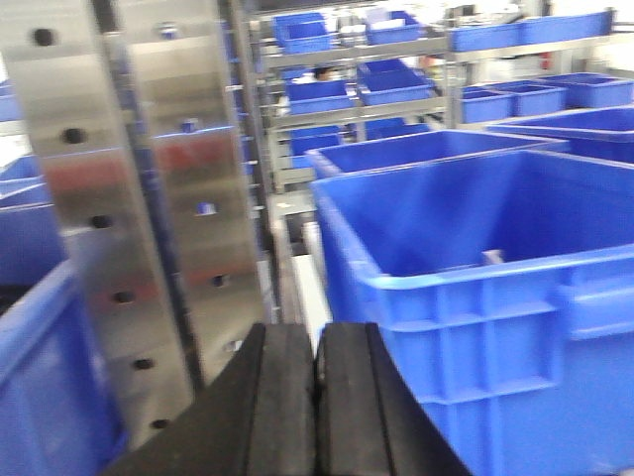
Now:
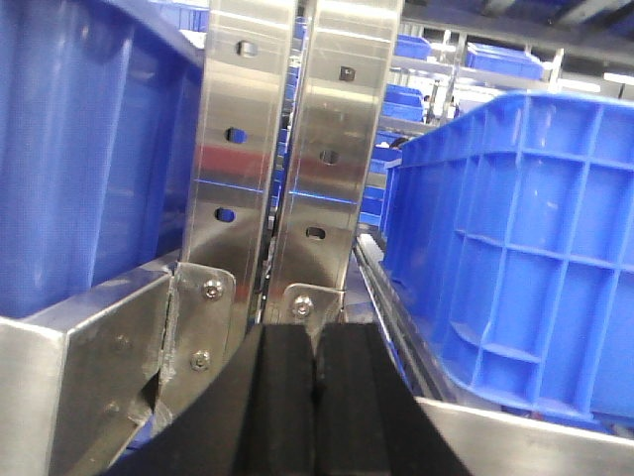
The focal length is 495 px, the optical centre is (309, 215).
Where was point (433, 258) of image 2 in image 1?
hidden
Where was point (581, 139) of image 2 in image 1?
[433, 309]
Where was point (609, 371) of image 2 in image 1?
[509, 462]
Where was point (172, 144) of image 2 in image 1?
[91, 358]
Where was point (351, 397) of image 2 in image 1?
on the gripper
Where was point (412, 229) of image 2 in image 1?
[339, 290]
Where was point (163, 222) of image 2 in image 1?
[109, 419]
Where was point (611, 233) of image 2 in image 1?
[480, 367]
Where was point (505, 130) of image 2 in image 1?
[373, 301]
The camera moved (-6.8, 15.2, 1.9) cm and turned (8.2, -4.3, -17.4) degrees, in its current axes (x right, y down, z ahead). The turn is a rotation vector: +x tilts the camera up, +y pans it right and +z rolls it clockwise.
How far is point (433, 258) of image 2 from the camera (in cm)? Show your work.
Same point in image 1: hidden, so can't triangulate
Estimated depth ≈ 38.2 cm
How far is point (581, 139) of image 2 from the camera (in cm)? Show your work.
Same point in image 1: (433, 309)
Lens distortion: small
With the camera's turn undone = (433, 309) rotated by (-8.2, 4.3, 17.4) degrees = (432, 428)
Disparity in y = 428 - 139 = 289 px
Pixels from centre = 428 - 215 = 213 px
Depth = (focal length · move down - pixels from centre · move ahead) / disparity = (495 · 15.2 - 213 · 1.9) / 289 = (7524 - 404.7) / 289 = 7119.3 / 289 = 24.6 cm
